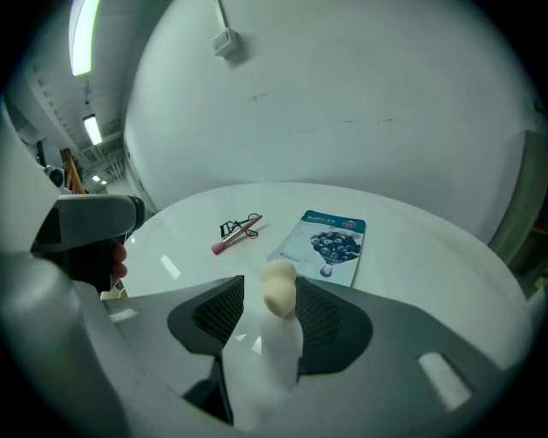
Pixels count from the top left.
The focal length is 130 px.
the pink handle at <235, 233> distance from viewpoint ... 23.5 centimetres
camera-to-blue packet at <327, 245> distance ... 17.4 centimetres
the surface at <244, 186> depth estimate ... 53.6 centimetres
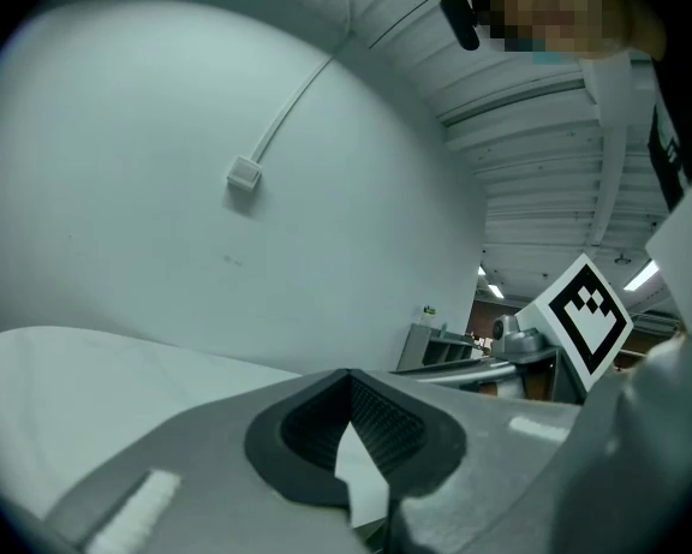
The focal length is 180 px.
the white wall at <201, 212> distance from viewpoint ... 43.0 centimetres
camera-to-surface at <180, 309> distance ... 42.0 centimetres
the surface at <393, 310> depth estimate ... 89.8 centimetres
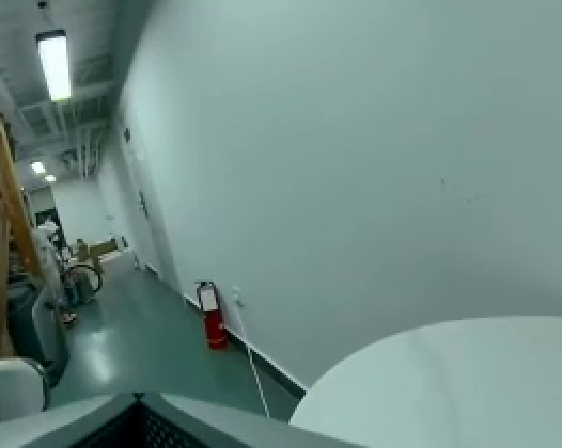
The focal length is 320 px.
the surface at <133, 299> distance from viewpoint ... 307.6 centimetres
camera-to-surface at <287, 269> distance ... 129.3 centimetres
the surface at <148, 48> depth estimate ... 178.3 centimetres
